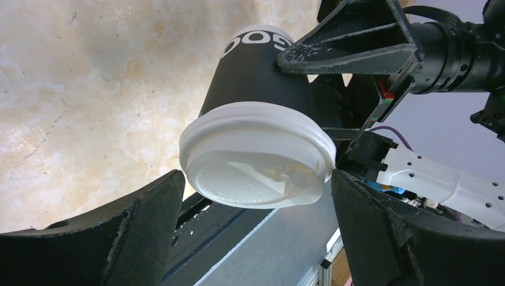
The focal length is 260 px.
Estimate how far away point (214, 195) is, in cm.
16.0
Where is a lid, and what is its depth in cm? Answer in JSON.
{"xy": [258, 151], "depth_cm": 12.5}
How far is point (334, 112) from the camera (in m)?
0.225
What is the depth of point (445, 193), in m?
0.392
